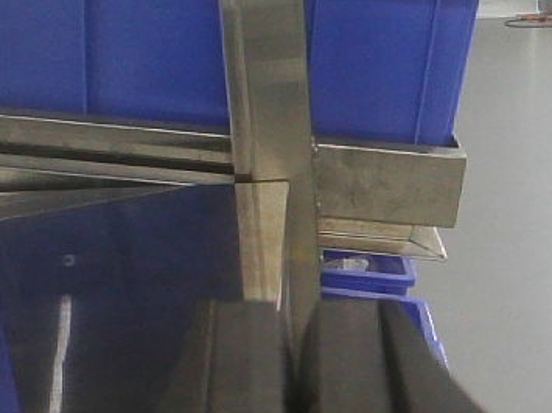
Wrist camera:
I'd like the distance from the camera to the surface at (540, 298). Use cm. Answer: ~162.8 cm.
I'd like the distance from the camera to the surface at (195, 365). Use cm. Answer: ~10.0 cm.
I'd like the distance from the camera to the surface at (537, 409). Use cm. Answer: ~136.1 cm.
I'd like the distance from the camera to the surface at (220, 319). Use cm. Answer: ~10.8 cm.
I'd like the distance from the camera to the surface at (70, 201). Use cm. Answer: ~59.5 cm.
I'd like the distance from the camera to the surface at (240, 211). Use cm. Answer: ~55.2 cm.
